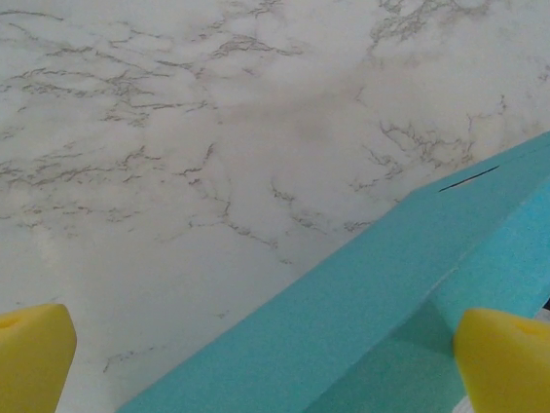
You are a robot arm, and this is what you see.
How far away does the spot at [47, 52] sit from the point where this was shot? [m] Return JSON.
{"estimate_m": 0.203}
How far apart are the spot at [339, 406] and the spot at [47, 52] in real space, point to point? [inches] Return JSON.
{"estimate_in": 8.8}
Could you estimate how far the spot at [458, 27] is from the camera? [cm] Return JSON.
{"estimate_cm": 34.6}
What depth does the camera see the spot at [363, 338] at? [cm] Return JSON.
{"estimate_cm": 9.3}
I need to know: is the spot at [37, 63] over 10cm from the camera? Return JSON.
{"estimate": true}
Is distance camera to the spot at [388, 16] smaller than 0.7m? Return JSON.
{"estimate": true}
